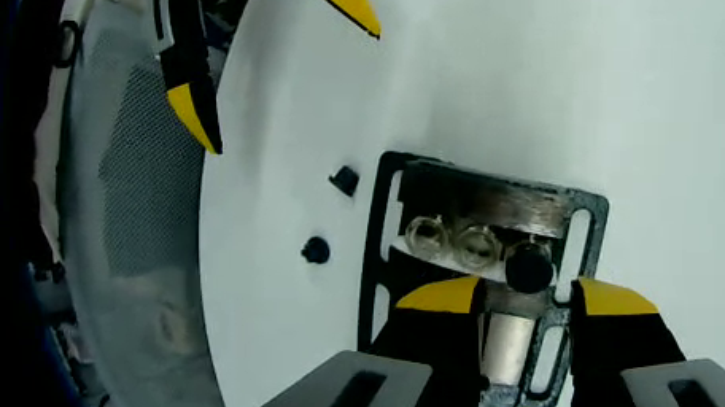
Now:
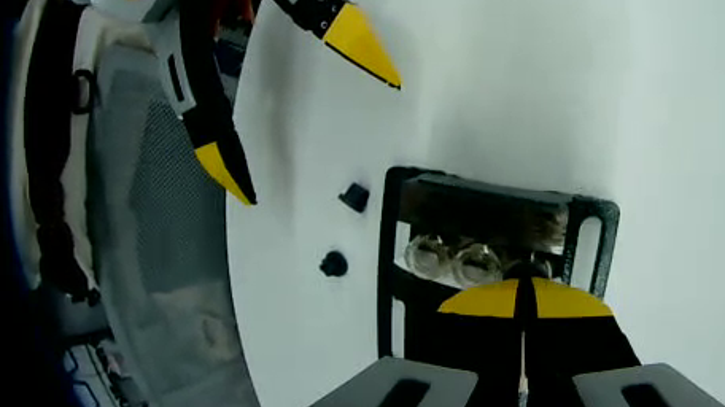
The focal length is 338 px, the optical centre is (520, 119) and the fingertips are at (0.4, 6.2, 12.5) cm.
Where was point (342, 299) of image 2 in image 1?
[321, 288]
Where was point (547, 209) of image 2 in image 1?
[547, 194]
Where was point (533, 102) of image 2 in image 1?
[525, 95]
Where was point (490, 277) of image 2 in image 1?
[491, 261]
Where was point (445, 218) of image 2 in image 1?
[447, 197]
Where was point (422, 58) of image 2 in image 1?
[413, 38]
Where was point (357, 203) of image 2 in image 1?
[347, 186]
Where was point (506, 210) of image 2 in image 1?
[507, 193]
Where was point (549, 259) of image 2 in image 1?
[548, 244]
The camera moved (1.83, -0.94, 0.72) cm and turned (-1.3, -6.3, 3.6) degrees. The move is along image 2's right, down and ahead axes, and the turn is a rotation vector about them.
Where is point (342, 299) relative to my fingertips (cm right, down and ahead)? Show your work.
Same point in image 1: (321, 288)
Lens distortion: noticeable, but triangulation still works here
With the camera's turn undone = (321, 288) rotated by (1.3, 6.3, -3.6) degrees = (380, 280)
Shift in x = 380 − 342 = 38 px
Pixels from centre = 380 − 520 = -140 px
Depth = (focal length × move right − pixels from centre × move ahead) / shift = (338 × 1.83 − (-140) × 0.72) / 38 = (618.54 − (-100.8)) / 38 = 719.34 / 38 = 18.9 cm
Right of the camera ≈ -12.5 cm
Down from the camera ≈ 12.7 cm
From the fingertips = (right, down, depth) − fingertips = (-12.5, 12.7, 18.9) − (0.4, 6.2, 12.5) = (-12.9, 6.5, 6.4) cm
Would the fingertips close on that exact spot? no
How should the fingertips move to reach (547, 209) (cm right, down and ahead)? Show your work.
Same point in image 1: (547, 194)
Lens distortion: small
With the camera's turn undone = (547, 194) rotated by (1.3, 6.3, -3.6) degrees = (589, 184)
Shift in x = 589 − 547 = 42 px
Pixels from centre = 589 − 520 = 69 px
Depth = (focal length × move right − pixels from centre × move ahead) / shift = (338 × 1.83 − 69 × 0.72) / 42 = (618.54 − 49.68) / 42 = 568.86 / 42 = 13.5 cm
Right of the camera = (x − centre x) × depth / focal length = (547 − 520) × 13.5 / 338 = 1.1 cm
Down from the camera = (y − centre y) × depth / focal length = (209 − 119) × 13.5 / 338 = 3.6 cm
From the fingertips = (right, down, depth) − fingertips = (1.1, 3.6, 13.5) − (0.4, 6.2, 12.5) = (0.7, -2.6, 1.0) cm
Would the fingertips close on that exact spot? no
